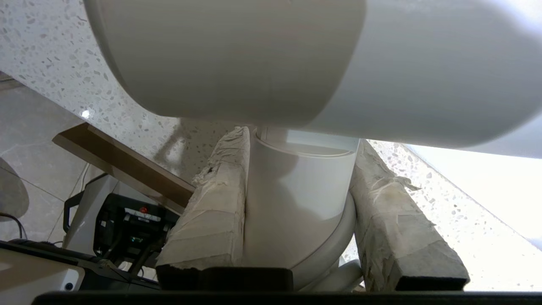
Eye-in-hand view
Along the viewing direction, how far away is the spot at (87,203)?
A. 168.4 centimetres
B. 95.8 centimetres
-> B
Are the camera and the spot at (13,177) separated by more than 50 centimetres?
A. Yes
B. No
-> A
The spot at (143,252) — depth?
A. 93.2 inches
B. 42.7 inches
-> B
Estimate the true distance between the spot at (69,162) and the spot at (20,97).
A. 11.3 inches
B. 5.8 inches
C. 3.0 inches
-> A
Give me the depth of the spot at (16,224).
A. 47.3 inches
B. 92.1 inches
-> A
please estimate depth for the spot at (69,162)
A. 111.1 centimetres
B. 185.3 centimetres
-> A
